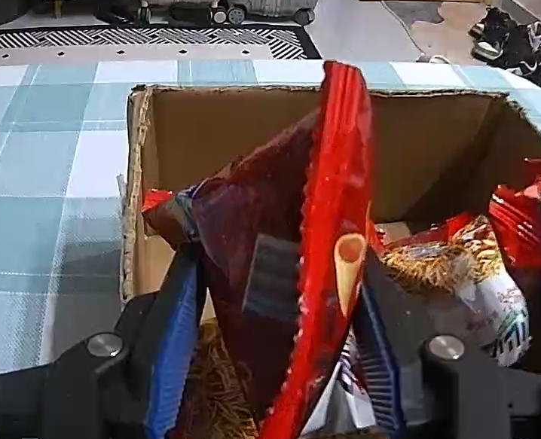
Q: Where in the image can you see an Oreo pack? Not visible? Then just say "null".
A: null
Q: depth from camera for point (x=72, y=102)
A rough figure will do.
A: Approximately 18in.
Q: Find the red cone-snack bag and give the pixel. Not visible? Then just say "null".
A: (x=290, y=269)
